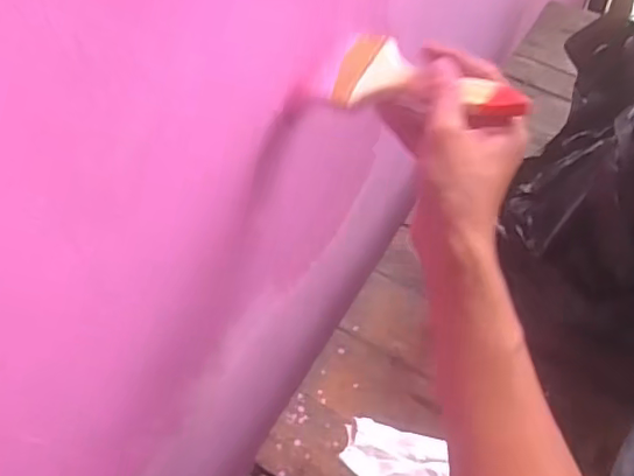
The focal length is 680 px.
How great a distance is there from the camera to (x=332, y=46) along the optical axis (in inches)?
18.94

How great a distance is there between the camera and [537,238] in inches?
23.67

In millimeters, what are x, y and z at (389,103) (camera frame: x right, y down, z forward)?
(47, -87, 441)

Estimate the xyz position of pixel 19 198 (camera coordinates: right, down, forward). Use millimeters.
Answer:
(-133, -17, 309)

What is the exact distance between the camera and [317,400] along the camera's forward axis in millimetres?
609

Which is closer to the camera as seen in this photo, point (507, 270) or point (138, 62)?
point (138, 62)

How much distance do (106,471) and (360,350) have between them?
0.240 meters

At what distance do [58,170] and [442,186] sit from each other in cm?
19.7

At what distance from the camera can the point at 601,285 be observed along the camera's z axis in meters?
0.490

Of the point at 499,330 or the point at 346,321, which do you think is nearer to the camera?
the point at 499,330

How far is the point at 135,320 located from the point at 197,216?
0.077 m

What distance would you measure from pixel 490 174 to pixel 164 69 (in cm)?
18.3

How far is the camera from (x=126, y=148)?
0.357 m

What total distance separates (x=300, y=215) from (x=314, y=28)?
18.1 cm

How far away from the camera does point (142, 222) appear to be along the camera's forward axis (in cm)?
39.7

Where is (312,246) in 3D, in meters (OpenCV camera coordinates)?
(-0.004, 0.008, 0.651)

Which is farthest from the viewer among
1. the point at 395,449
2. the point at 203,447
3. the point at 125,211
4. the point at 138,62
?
the point at 203,447

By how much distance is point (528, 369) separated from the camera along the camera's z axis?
354 mm

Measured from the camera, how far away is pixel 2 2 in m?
0.260

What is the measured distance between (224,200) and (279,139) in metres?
0.063

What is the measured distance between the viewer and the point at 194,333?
0.520 m

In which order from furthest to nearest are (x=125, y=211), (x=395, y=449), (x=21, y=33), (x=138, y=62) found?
1. (x=395, y=449)
2. (x=125, y=211)
3. (x=138, y=62)
4. (x=21, y=33)

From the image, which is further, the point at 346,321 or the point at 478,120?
the point at 346,321
